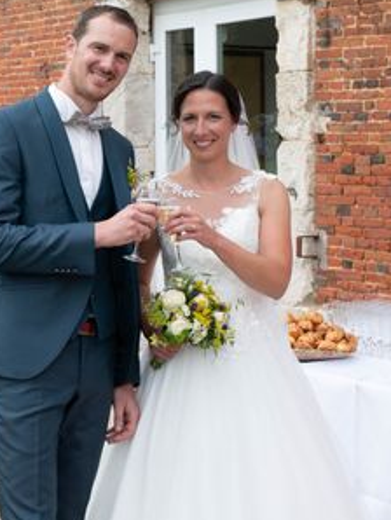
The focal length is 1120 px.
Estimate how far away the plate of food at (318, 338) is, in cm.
436.7
